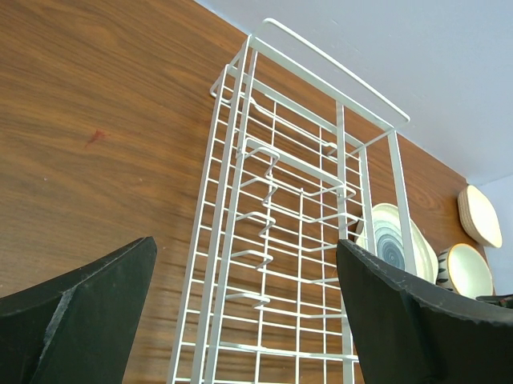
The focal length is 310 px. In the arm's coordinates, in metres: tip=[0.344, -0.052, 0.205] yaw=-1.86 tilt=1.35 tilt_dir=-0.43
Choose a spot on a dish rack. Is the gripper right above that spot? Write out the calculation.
Dish rack: at (285, 188)
Going straight down, the gripper lands at: (140, 297)
Offset right in the image ~ 0.174 m
Offset up in the image ~ 0.163 m
Image right, in the arm's axes = (cos(yaw), sin(yaw)) = (cos(-1.86), sin(-1.86)) = (-0.285, -0.958)
Image up, in the arm's axes = (-sin(yaw), cos(yaw)) = (0.958, -0.285)
Move = offset right * image right + offset up * image up = 0.174 * (-0.285, -0.958) + 0.163 * (0.958, -0.285) = (0.107, -0.213) m
Goal = tip + move = (0.344, -0.052) + (0.107, -0.213) = (0.451, -0.265) m
Distance to move = sqrt(0.107**2 + (-0.213)**2) = 0.238 m
Lined up (within 0.02 m)? 0.238 >= 0.02, so no
